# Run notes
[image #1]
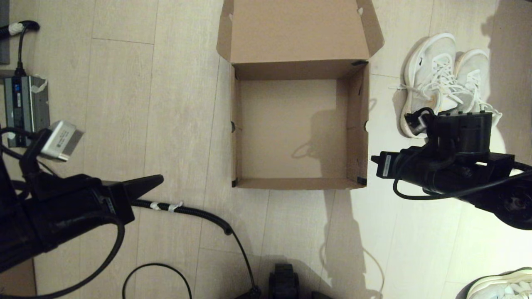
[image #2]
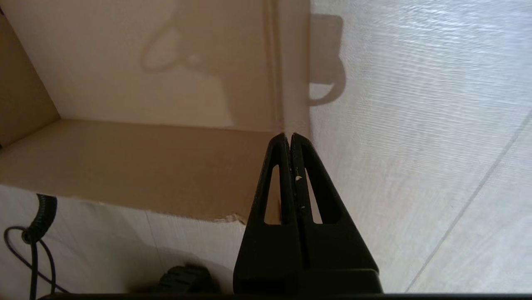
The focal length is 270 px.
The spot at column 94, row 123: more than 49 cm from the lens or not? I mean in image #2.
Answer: No
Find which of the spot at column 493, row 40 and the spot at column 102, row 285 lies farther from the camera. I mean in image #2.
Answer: Of the spot at column 493, row 40 and the spot at column 102, row 285, the one with the larger depth is the spot at column 102, row 285.
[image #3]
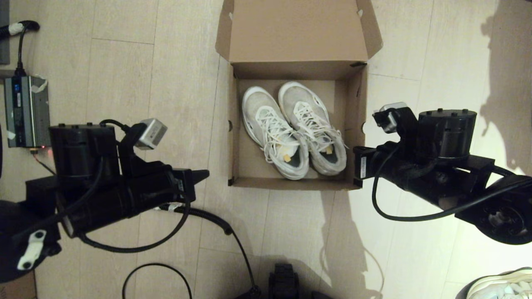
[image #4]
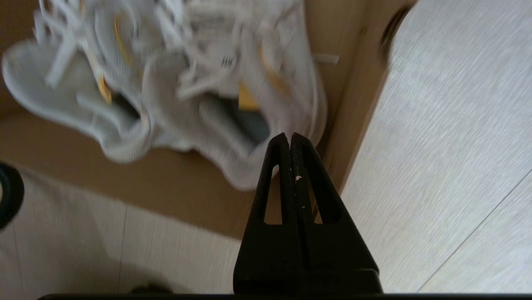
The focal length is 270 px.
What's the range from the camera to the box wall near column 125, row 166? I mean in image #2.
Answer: Seen from the camera, the box wall near column 125, row 166 lies at a depth of 23.0 cm.
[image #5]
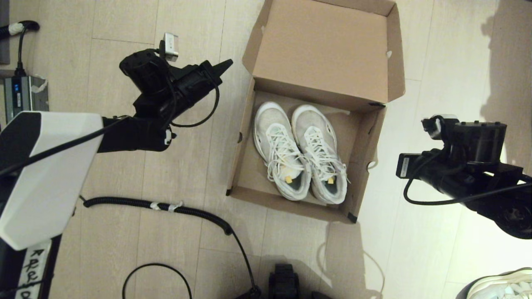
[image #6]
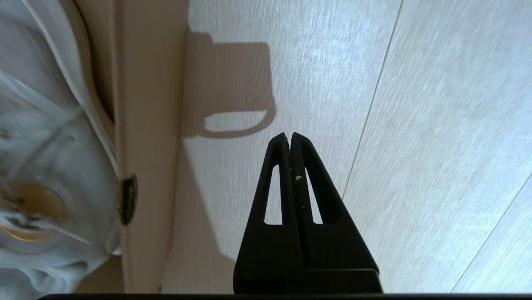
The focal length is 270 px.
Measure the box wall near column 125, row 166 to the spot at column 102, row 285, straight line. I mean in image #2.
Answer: The distance from the box wall near column 125, row 166 to the spot at column 102, row 285 is 56.9 cm.
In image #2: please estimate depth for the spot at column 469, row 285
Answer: Looking through the camera, the spot at column 469, row 285 is about 31.2 cm away.
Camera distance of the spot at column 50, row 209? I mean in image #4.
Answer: The distance between the camera and the spot at column 50, row 209 comes out to 40.3 cm.
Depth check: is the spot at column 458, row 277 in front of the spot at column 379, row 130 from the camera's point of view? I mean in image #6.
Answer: No
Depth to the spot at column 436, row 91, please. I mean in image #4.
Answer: The distance from the camera to the spot at column 436, row 91 is 21.8 cm.
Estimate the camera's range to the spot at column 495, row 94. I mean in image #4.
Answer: The distance between the camera and the spot at column 495, row 94 comes out to 20.9 cm.
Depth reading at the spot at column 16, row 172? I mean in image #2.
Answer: The scene depth at the spot at column 16, row 172 is 23.4 cm.
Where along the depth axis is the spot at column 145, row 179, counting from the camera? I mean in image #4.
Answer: The scene depth at the spot at column 145, row 179 is 21.9 cm.
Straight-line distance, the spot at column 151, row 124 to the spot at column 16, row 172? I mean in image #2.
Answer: The actual distance between the spot at column 151, row 124 and the spot at column 16, row 172 is close to 12.0 cm.
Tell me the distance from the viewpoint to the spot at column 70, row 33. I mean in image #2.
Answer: The distance between the lens and the spot at column 70, row 33 is 25.3 cm.
